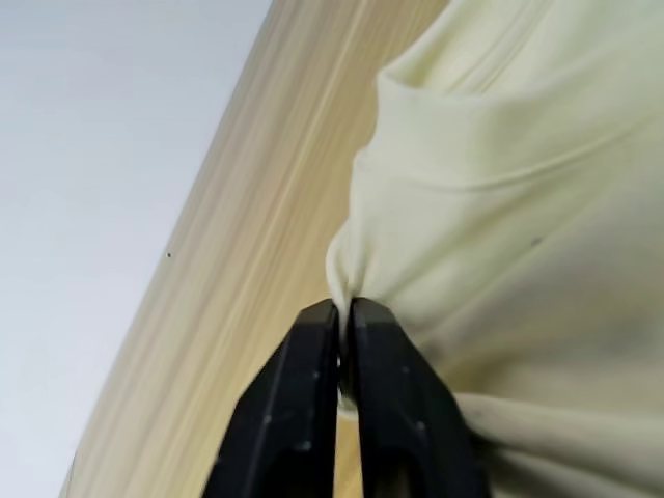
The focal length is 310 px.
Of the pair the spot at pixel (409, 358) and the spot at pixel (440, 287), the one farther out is the spot at pixel (440, 287).
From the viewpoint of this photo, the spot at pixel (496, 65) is 97 mm away.
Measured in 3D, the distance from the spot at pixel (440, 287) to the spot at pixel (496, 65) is 72 mm.
